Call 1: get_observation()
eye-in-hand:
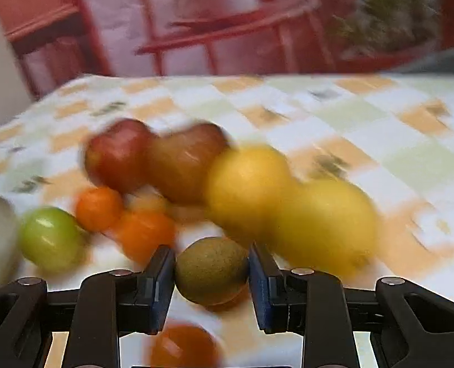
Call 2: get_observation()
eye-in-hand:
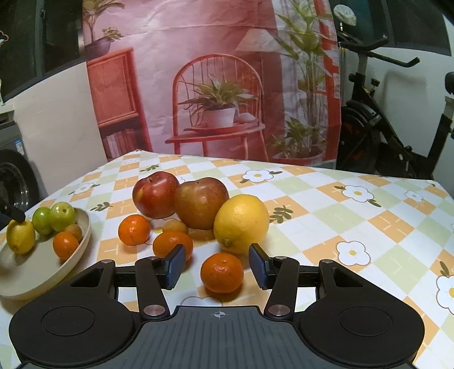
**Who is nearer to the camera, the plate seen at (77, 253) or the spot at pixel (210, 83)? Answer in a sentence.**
That would be the plate seen at (77, 253).

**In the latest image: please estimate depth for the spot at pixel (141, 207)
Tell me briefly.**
0.262 m.

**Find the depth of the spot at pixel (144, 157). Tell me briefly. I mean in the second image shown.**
0.580 m or so.

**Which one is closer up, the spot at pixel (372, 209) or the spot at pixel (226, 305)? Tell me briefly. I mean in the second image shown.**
The spot at pixel (226, 305), it seems.

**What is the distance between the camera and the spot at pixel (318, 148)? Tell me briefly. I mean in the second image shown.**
About 1.066 m.

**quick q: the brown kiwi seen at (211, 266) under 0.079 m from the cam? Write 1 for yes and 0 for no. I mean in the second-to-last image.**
0

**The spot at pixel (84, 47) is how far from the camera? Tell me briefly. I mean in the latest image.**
Maybe 0.573 m.

